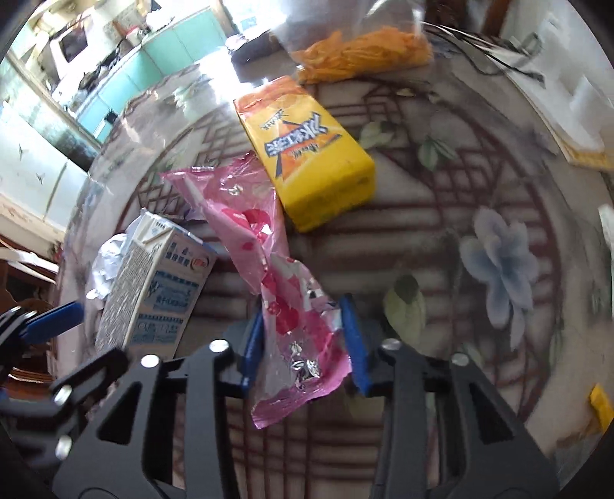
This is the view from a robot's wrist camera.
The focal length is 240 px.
Input: Taking depth into account, what's the distance between pixel 372,269 and pixel 435,93?
Output: 195 millimeters
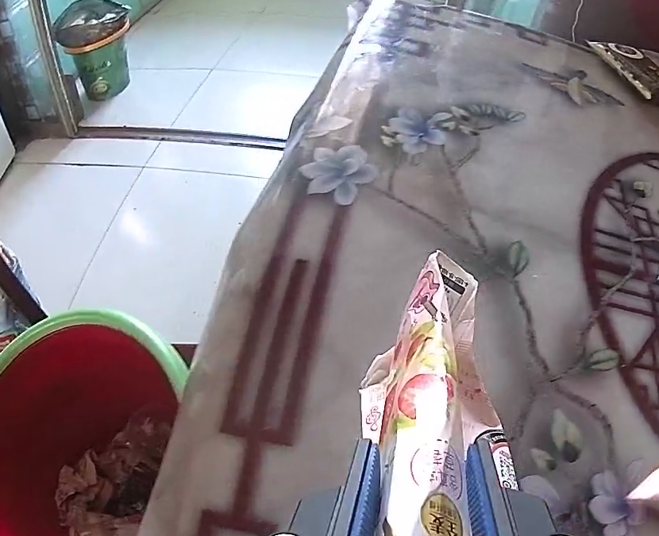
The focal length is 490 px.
Input: Taking depth into account, what's the distance between pixel 246,457 and pixel 583,333?
Output: 233 millimeters
